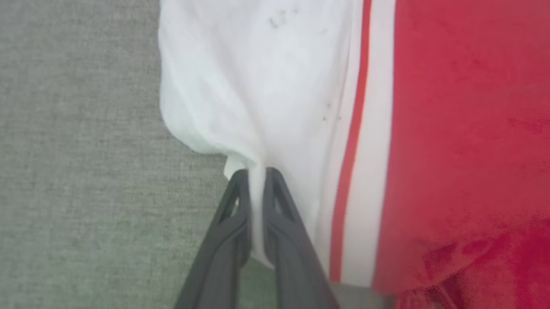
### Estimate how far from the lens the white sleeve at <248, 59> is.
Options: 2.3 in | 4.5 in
4.5 in

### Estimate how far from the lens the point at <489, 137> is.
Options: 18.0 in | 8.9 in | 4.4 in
4.4 in

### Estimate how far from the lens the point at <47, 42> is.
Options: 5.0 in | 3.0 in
5.0 in

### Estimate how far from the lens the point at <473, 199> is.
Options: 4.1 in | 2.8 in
4.1 in

